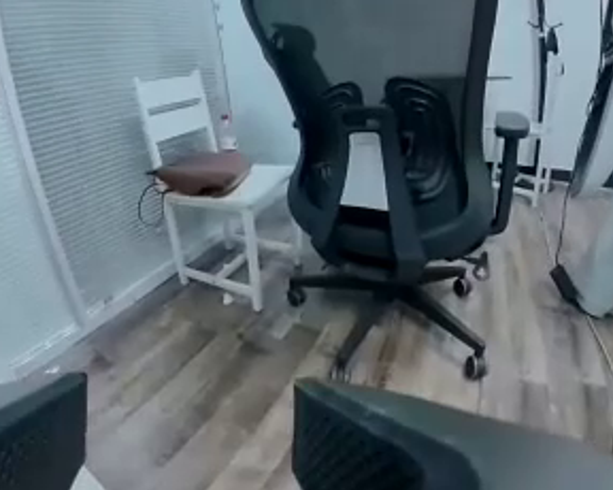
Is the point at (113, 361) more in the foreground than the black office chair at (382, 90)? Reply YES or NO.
NO
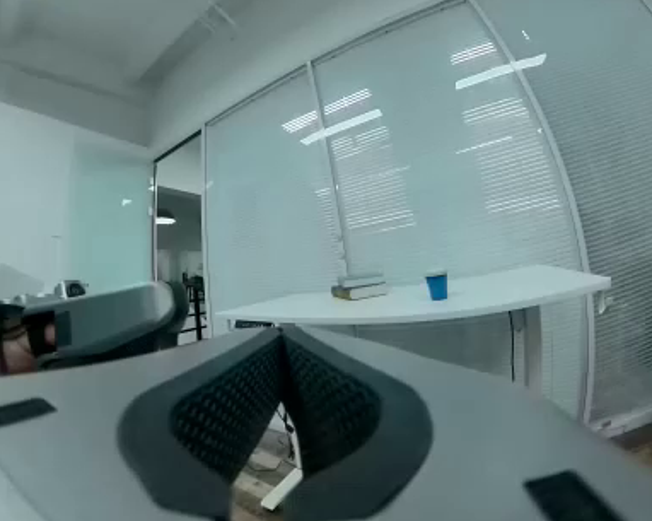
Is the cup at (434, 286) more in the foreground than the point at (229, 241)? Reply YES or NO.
YES
